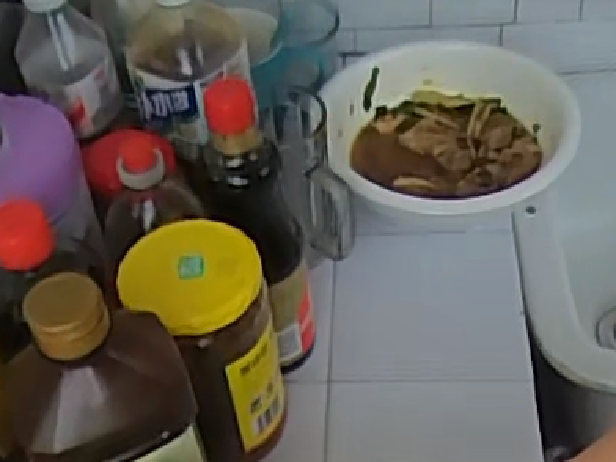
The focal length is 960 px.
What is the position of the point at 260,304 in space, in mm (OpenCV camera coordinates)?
(-28, 44, 576)

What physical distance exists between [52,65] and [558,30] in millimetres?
508

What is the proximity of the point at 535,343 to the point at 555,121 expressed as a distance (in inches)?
8.20

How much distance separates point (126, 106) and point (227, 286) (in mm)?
332

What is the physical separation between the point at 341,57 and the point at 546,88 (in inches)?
9.26

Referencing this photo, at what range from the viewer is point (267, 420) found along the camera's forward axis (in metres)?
0.636

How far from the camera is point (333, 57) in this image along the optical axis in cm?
99.5

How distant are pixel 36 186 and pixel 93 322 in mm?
238

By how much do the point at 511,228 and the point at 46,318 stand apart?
480mm

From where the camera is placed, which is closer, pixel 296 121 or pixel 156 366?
pixel 156 366

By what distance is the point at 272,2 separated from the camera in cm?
94.4

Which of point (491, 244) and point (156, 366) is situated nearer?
point (156, 366)

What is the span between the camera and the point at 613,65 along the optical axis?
0.983 meters

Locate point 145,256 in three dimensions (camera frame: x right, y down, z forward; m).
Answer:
(-0.096, 0.015, 0.568)

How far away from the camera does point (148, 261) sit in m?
0.564

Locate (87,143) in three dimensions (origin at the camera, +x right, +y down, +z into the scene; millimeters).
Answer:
(-175, -69, 768)

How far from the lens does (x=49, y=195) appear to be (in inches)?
25.43

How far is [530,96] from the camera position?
846mm

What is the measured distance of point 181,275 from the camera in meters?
0.558

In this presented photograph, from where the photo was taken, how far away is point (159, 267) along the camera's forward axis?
560 mm
